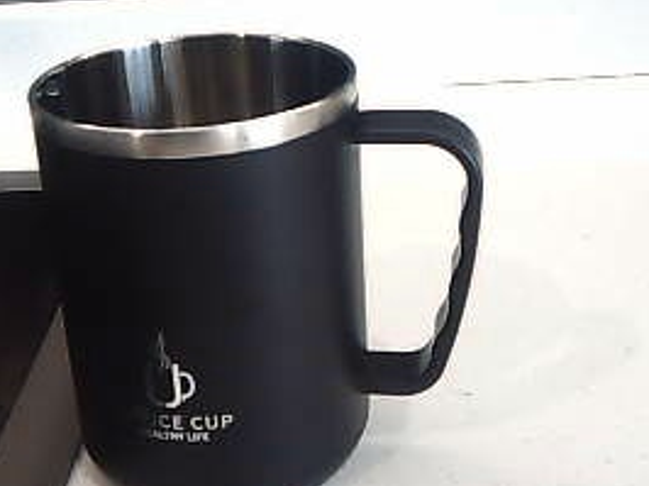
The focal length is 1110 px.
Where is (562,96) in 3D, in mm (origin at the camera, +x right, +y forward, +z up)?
(125, 585, 77)

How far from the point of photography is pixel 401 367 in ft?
0.997

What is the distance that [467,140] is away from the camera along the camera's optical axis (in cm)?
27.4

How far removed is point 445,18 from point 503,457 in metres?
0.332

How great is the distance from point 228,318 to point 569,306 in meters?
0.161

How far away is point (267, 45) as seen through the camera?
1.025 feet

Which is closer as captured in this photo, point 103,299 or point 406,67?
point 103,299

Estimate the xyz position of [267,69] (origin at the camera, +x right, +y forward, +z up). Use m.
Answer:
(-0.016, 0.313, 0.049)

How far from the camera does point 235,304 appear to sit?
264mm

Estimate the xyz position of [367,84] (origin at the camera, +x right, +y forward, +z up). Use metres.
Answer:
(0.023, 0.605, 0.087)

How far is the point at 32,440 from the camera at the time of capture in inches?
12.79

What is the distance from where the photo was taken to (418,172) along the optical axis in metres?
0.501

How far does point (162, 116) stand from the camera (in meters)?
0.315

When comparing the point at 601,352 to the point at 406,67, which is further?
the point at 406,67

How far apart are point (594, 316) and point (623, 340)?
0.058 ft

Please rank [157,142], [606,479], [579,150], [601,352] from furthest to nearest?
1. [579,150]
2. [601,352]
3. [606,479]
4. [157,142]

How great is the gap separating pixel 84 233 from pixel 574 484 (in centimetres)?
14.5

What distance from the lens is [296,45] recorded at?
30.6cm

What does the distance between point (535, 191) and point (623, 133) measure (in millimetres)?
85

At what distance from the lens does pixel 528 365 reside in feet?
1.160

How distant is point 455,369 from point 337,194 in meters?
0.103

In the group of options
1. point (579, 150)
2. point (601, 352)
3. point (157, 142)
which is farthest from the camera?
point (579, 150)

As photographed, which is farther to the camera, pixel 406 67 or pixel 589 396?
pixel 406 67
